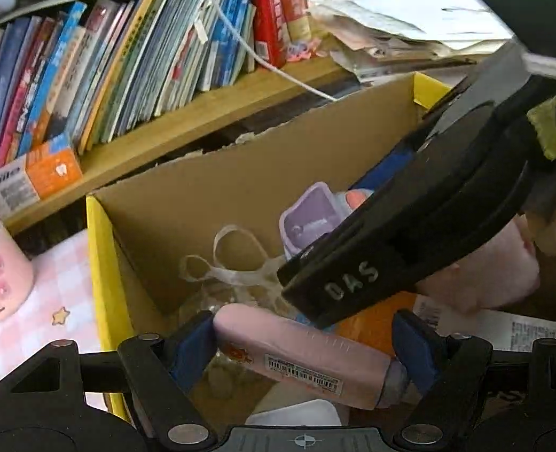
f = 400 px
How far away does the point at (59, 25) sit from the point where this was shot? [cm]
Looks like 34.5cm.

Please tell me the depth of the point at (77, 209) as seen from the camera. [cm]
I'd estimate 42.4cm.

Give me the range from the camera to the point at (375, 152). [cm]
Depth: 28.0cm.

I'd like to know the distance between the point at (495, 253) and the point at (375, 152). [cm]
About 13.9cm apart.

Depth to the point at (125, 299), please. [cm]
18.6cm.

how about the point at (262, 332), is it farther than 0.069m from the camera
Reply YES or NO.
YES

